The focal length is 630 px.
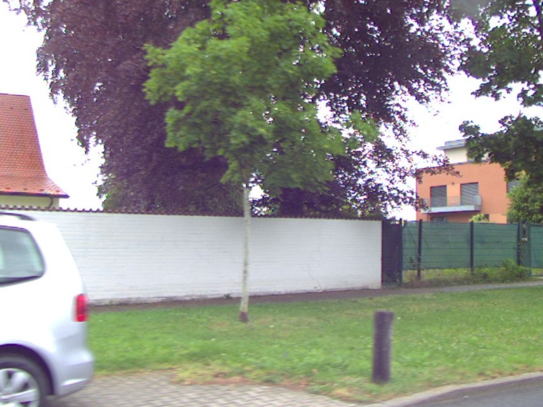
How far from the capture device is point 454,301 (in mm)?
13854

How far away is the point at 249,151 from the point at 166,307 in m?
3.76

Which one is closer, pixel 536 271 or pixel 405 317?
pixel 405 317

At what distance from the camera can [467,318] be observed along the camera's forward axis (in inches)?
447

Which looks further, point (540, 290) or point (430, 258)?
point (430, 258)

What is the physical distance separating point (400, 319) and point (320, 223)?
6.77 m

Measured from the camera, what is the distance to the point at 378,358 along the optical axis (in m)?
6.49

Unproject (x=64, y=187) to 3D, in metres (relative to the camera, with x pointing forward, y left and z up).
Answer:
(26.81, 9.08, 0.70)

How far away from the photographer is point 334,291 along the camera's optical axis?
16.5 meters

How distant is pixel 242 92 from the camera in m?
9.56

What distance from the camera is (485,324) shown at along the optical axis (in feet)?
33.2

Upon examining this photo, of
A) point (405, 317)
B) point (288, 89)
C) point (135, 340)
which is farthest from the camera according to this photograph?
point (405, 317)

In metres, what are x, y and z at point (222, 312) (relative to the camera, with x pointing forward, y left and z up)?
(10.84, 0.87, -1.82)

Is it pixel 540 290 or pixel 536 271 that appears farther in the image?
pixel 536 271

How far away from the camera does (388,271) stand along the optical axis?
19.3 meters

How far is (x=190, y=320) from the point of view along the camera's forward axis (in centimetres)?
984

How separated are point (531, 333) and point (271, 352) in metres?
4.25

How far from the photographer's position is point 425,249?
20096mm

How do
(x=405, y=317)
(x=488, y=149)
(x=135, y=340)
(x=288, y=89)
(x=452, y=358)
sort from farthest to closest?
(x=488, y=149), (x=405, y=317), (x=288, y=89), (x=135, y=340), (x=452, y=358)

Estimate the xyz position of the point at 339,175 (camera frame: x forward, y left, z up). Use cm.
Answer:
(1724, -174, 70)

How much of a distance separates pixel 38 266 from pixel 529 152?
1434 centimetres

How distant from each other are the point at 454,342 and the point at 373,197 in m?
10.0

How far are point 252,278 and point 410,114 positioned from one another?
649 cm
